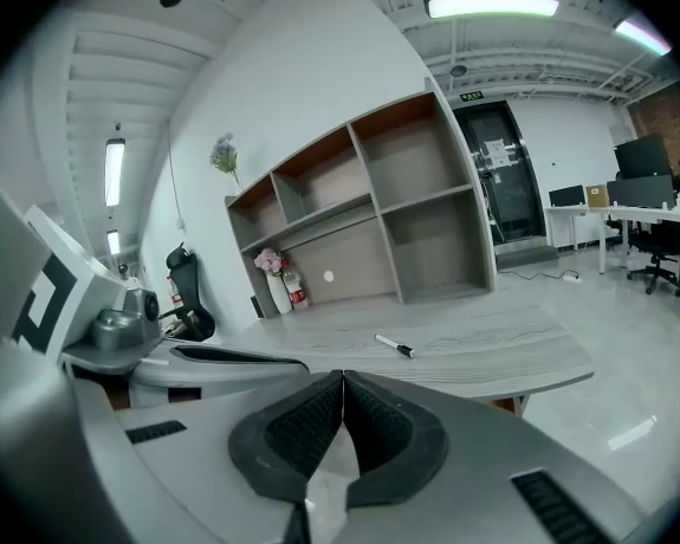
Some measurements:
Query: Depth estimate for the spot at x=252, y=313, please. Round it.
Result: Approximately 109 cm.
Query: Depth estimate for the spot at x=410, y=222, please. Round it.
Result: Approximately 55 cm.
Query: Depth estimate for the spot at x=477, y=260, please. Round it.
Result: Approximately 46 cm.
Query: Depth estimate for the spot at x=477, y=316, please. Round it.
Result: Approximately 31 cm.
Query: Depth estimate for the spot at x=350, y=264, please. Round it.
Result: Approximately 69 cm.
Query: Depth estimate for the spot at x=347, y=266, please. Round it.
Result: Approximately 70 cm.
